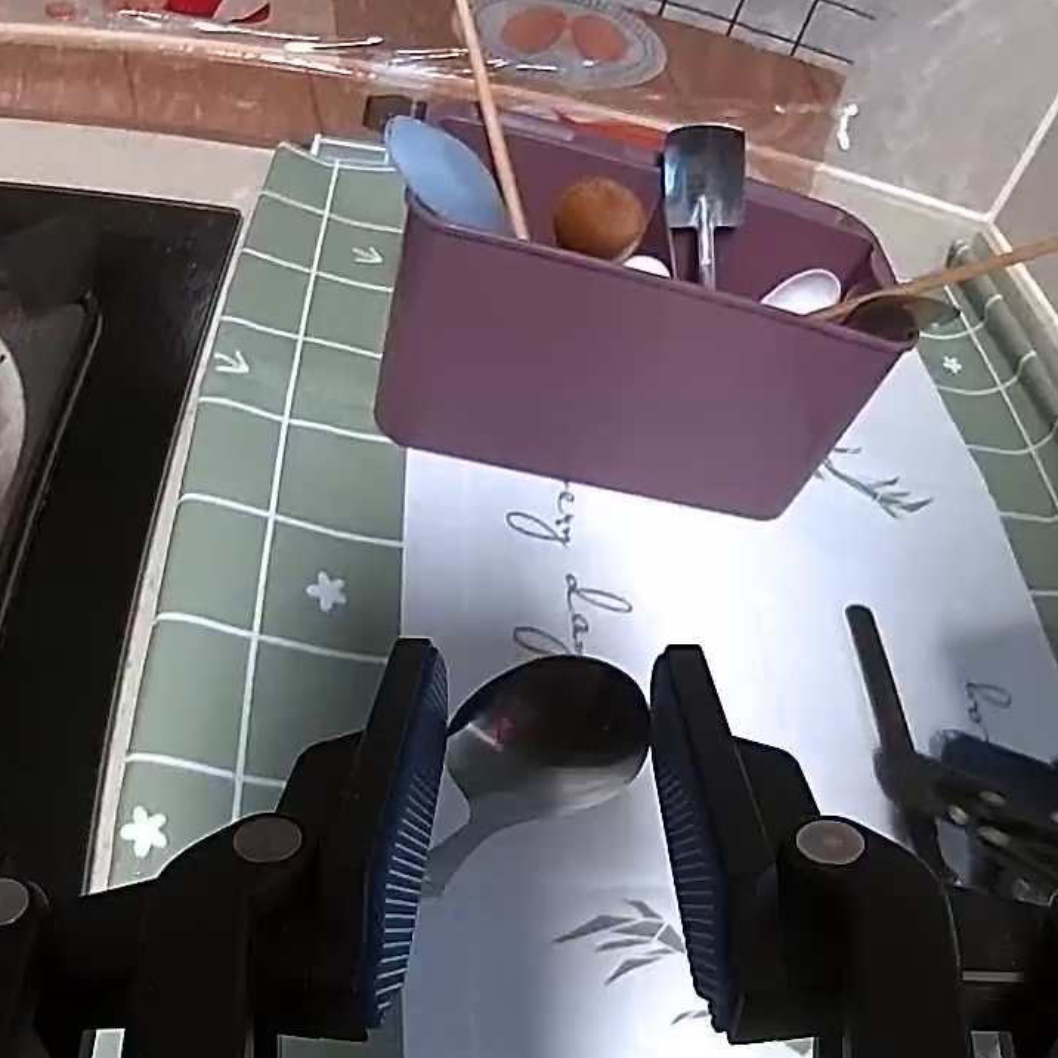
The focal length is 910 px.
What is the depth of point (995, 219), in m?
0.553
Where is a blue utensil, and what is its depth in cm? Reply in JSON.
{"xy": [436, 166], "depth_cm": 28.6}
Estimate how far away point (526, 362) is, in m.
0.322
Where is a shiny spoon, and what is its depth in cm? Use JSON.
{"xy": [551, 739], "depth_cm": 13.1}
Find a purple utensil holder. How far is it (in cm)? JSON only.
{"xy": [543, 359], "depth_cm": 32.0}
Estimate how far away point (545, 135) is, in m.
0.343
